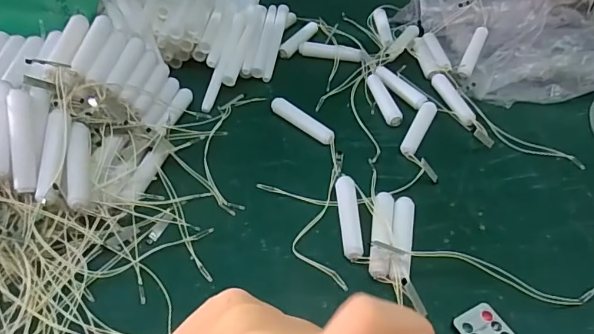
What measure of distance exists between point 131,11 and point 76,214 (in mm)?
305

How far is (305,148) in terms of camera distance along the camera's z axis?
0.520m

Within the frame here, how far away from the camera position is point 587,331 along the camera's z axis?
376 mm

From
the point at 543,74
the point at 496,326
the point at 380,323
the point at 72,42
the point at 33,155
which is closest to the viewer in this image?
the point at 380,323

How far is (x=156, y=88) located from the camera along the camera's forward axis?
529mm

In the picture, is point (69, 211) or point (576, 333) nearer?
point (576, 333)

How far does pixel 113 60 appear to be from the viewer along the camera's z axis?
1.643ft

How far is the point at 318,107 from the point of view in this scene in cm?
57.3

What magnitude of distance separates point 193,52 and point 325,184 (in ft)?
0.905

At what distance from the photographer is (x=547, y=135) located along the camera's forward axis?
555 millimetres

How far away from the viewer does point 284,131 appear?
53.9 centimetres

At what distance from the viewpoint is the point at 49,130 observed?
42.1cm

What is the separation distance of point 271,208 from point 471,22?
0.425 metres

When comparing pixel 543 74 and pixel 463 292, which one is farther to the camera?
pixel 543 74

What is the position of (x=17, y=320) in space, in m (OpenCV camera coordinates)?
(-0.218, 0.119, 0.359)

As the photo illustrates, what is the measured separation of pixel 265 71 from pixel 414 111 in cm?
20.0

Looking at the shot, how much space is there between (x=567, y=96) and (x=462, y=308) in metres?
0.376

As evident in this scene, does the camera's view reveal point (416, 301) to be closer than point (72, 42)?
Yes

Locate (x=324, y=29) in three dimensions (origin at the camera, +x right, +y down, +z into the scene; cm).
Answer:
(4.2, -21.4, 71.6)

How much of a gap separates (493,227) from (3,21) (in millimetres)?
613

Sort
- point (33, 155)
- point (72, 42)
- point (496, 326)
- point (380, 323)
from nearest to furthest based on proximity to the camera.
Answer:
1. point (380, 323)
2. point (496, 326)
3. point (33, 155)
4. point (72, 42)

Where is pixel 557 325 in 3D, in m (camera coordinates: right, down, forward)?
(0.215, 0.131, 0.378)

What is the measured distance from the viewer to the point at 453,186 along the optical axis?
48.5cm
